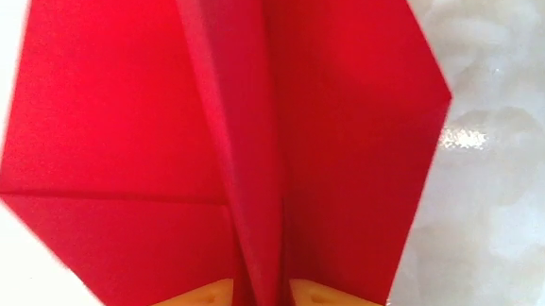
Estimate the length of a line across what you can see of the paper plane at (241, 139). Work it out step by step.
Actual size: about 11.7 cm
Endpoints: (14, 98), (427, 174)
Size in the image = sqrt((427 - 14)^2 + (174 - 98)^2) = 420 px
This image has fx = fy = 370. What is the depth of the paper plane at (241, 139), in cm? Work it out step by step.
Distance = focal length * actual size / size in the image = 370 * 11.7 / 420 = 10.3 cm
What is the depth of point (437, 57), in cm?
9.6
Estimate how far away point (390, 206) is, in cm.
10.2
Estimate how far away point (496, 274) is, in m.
0.103
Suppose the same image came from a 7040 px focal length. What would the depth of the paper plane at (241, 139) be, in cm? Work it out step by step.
Distance = focal length * actual size / size in the image = 7040 * 11.7 / 420 = 196.1 cm
